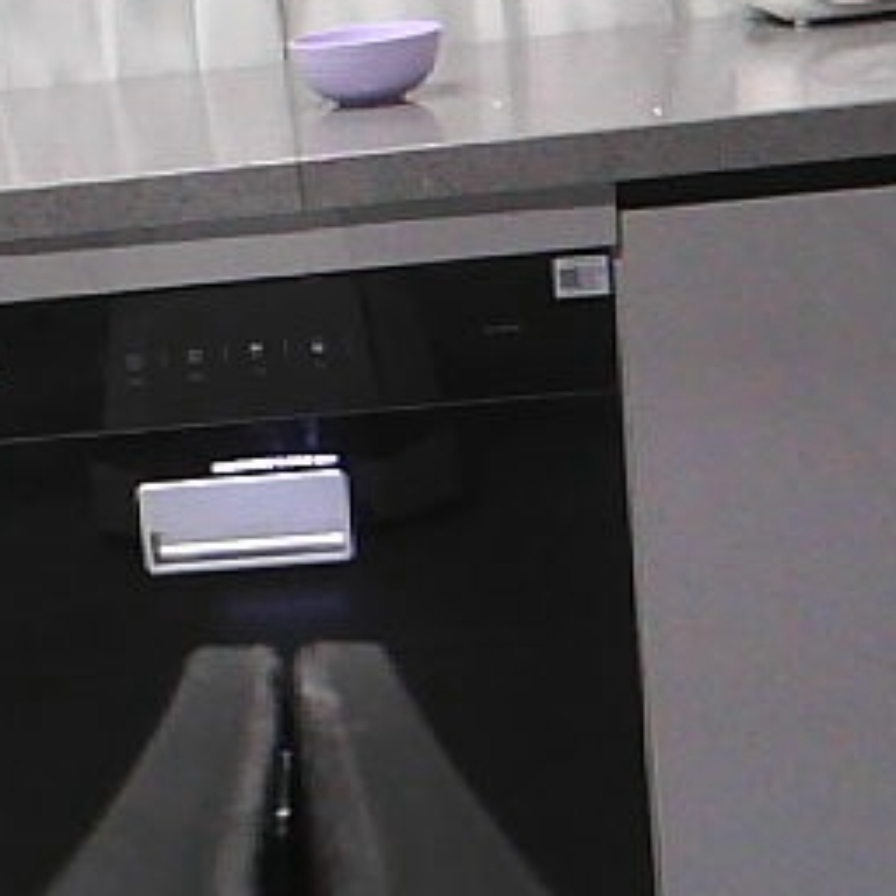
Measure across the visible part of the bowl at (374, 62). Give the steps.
Actual size ≈ 11.6 cm
Opposite edges: (298, 72), (437, 55)
Size in the image = √((437 − 298)² + (72 − 55)²) = 140 px
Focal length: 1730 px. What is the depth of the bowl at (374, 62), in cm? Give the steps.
Distance from the camera = focal length × actual size / size in the image = 1730 × 11.6 / 140 = 143.3 cm
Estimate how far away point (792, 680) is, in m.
1.346
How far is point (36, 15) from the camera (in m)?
1.878
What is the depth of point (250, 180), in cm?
125.3
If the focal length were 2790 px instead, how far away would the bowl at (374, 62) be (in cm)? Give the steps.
Distance from the camera = focal length × actual size / size in the image = 2790 × 11.6 / 140 = 231.2 cm
